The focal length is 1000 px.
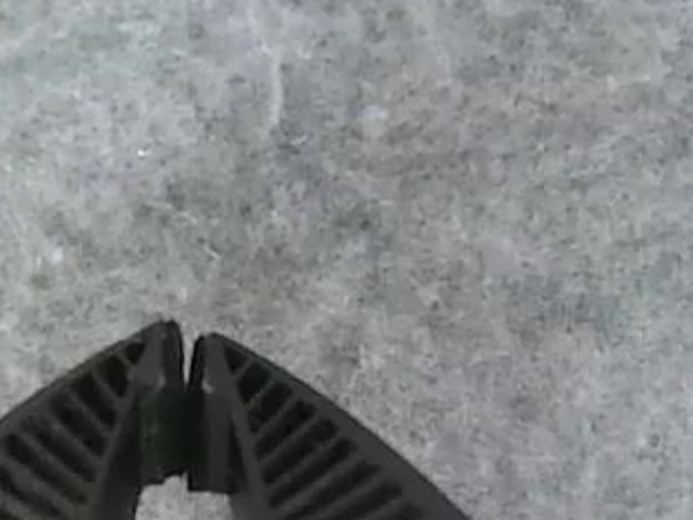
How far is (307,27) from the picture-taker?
149mm

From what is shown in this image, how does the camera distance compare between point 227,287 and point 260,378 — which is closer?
point 260,378

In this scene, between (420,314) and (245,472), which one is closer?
(245,472)

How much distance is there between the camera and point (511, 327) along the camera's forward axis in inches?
6.32

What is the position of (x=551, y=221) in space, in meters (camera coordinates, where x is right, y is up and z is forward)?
(0.032, 0.006, 0.160)

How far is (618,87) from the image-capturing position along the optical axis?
16.0cm

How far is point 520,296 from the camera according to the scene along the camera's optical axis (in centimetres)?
16.0

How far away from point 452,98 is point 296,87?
0.080 ft

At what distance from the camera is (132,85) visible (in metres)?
0.145

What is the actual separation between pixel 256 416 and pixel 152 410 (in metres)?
0.012

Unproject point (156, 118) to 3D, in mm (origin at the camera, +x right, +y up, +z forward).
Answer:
(-28, 21, 147)

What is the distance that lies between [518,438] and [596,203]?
39 millimetres

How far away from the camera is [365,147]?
0.502 ft

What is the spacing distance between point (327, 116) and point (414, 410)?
0.048 m

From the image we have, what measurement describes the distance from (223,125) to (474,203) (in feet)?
0.134

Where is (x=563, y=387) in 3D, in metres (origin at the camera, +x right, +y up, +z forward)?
(0.034, -0.020, 0.163)

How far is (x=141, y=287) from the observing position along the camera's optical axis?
0.149 m

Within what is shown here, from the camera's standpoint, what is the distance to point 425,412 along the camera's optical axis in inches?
6.28

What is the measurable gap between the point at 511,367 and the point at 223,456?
2.33 inches

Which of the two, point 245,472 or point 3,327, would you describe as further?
point 3,327

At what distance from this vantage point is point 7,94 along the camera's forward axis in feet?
0.466
